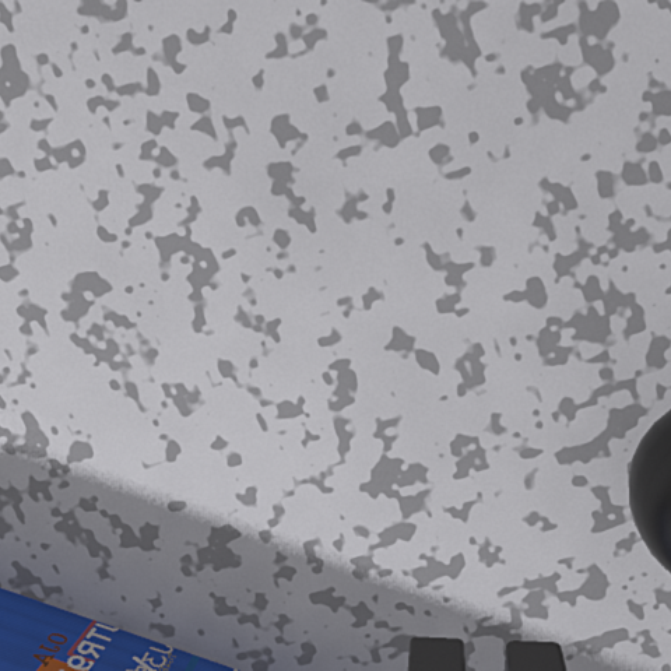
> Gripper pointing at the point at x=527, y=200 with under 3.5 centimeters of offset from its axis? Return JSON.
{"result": false}
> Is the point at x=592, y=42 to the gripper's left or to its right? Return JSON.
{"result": "right"}
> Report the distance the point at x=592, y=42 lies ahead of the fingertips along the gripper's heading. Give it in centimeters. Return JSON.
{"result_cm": 6.2}
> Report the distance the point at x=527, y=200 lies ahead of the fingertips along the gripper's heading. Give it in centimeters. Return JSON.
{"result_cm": 6.1}
